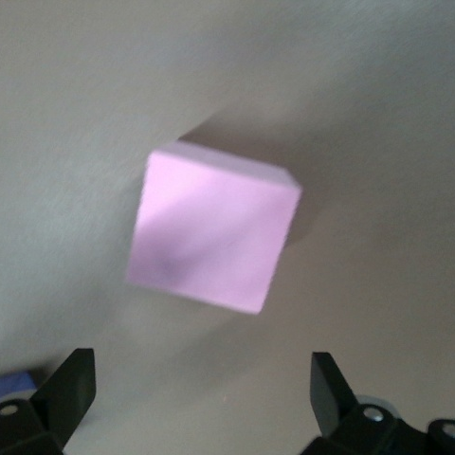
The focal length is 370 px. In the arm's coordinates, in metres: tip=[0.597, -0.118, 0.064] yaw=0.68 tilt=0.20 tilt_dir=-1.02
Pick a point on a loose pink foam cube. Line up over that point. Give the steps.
Loose pink foam cube: pixel (213, 227)
Spot straight below the gripper: (213, 297)
Error right in the image ≈ 0.006 m
Error up in the image ≈ 0.063 m
Image right, in the arm's axes = (cos(yaw), sin(yaw)) = (cos(0.68), sin(0.68)) = (0.778, 0.629)
Image up, in the arm's axes = (-sin(yaw), cos(yaw)) = (-0.629, 0.778)
Move = error right · image right + error up · image up = 0.006 · (0.778, 0.629) + 0.063 · (-0.629, 0.778) = (-0.035, 0.053) m
New position = tip + move = (0.597, -0.118) + (-0.035, 0.053) = (0.562, -0.065) m
Distance to move = √((-0.035)² + 0.053²) = 0.064 m
Already lined up (within 0.02 m)? 0.064 ≥ 0.02, so no
